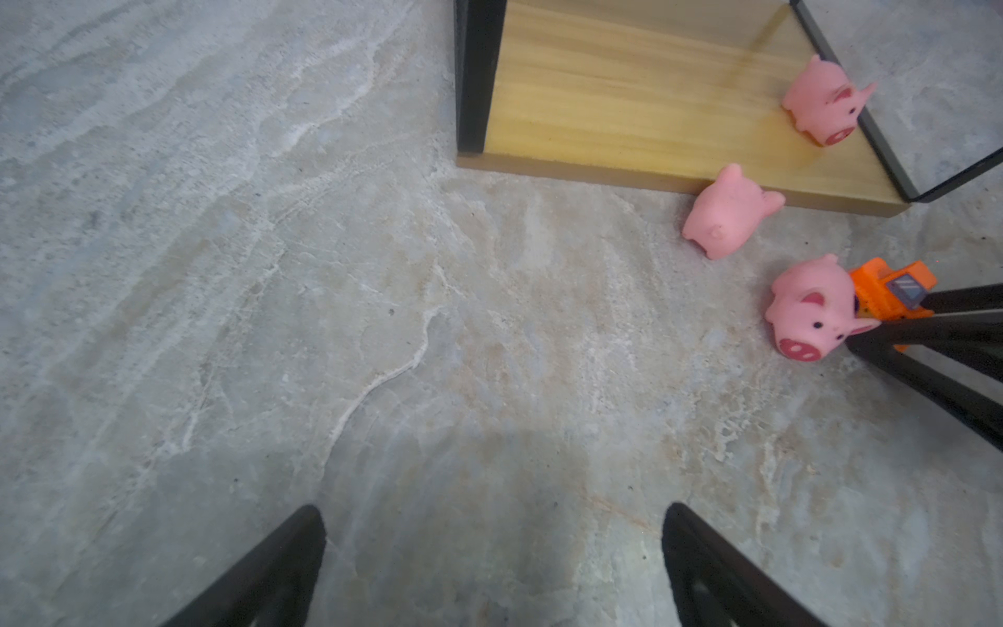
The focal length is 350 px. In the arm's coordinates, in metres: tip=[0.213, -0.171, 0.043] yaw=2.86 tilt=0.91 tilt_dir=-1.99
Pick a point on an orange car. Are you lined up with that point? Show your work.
Orange car: at (889, 290)
Where the gripper would land if it went straight down: (473, 517)
Gap right in the image ≈ 0.205 m
Gap up in the image ≈ 0.091 m
Image right, in the arm's axes = (cos(yaw), sin(yaw)) = (cos(2.86), sin(2.86)) = (-0.961, 0.278)
Image up, in the arm's axes = (-sin(yaw), cos(yaw)) = (-0.278, -0.961)
Move = gap right · image right + gap up · image up = 0.205 · (-0.961, 0.278) + 0.091 · (-0.278, -0.961) = (-0.222, -0.030) m
Target = tip + move = (0.213, -0.171) + (-0.222, -0.030) = (-0.009, -0.201) m
Length of the move = √((-0.222)² + (-0.030)²) = 0.224 m
Lined up (within 0.02 m)? 0.224 ≥ 0.02, so no
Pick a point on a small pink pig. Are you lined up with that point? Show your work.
Small pink pig: at (809, 314)
Where the gripper would land if it went straight down: (473, 517)
Gap right in the image ≈ 0.150 m
Gap up in the image ≈ 0.076 m
Image right, in the arm's axes = (cos(yaw), sin(yaw)) = (cos(2.86), sin(2.86)) = (-0.961, 0.278)
Image up, in the arm's axes = (-sin(yaw), cos(yaw)) = (-0.278, -0.961)
Move = gap right · image right + gap up · image up = 0.150 · (-0.961, 0.278) + 0.076 · (-0.278, -0.961) = (-0.165, -0.031) m
Target = tip + move = (0.213, -0.171) + (-0.165, -0.031) = (0.048, -0.202) m
Length of the move = √((-0.165)² + (-0.031)²) = 0.168 m
Lined up (within 0.02 m)? 0.168 ≥ 0.02, so no
